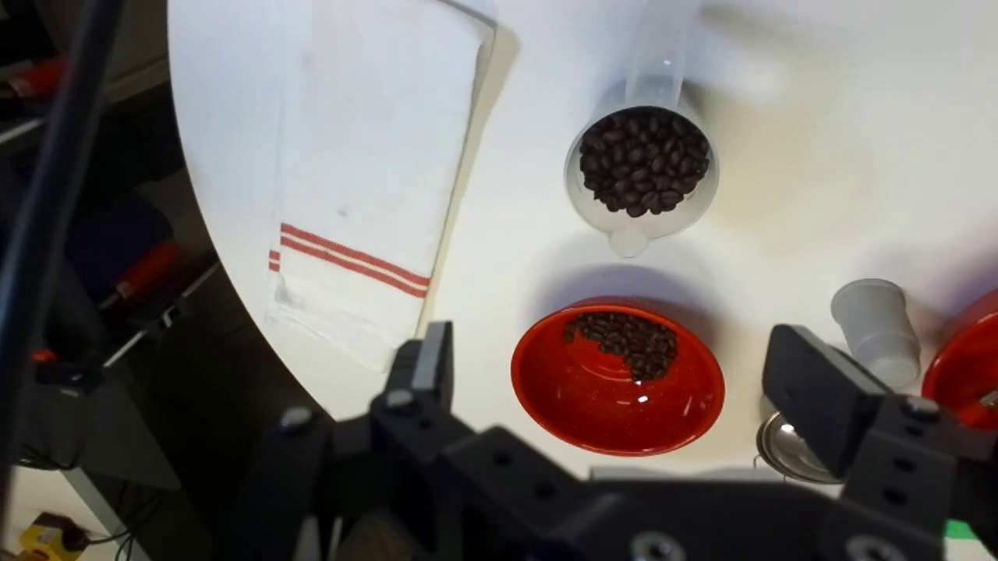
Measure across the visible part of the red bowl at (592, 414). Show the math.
Real span ≈ 16.6 cm
Edges: (511, 369), (724, 390)
Span in pixels = sqrt((724 - 511)^2 + (390 - 369)^2) = 214 px
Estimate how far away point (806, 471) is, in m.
0.475
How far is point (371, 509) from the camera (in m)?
0.115
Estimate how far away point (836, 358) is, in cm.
13.7
